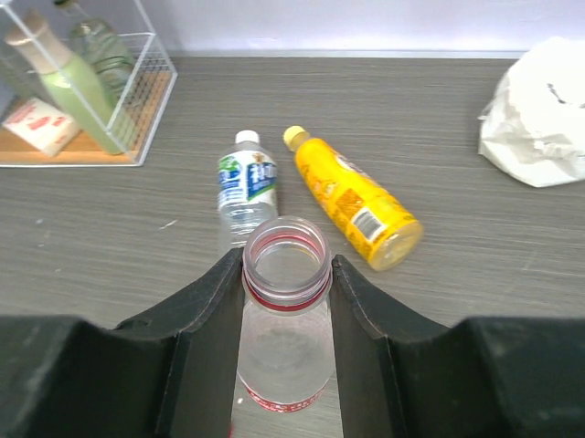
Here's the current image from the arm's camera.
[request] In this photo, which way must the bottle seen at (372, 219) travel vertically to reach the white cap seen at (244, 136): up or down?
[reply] up
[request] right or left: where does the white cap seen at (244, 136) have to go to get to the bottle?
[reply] right
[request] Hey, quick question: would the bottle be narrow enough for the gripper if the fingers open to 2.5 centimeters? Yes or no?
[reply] No.
